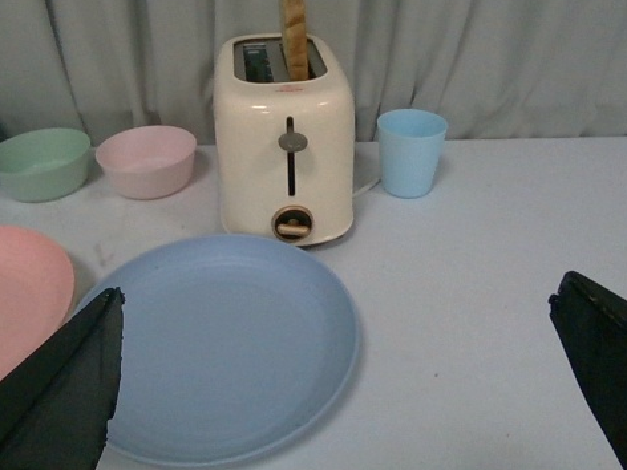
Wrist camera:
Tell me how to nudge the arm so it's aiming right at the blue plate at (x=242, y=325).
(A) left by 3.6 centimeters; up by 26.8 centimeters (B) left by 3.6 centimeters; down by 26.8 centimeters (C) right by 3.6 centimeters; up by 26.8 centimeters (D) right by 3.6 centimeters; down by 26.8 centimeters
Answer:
B
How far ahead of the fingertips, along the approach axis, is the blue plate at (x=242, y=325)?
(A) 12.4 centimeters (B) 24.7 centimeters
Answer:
B
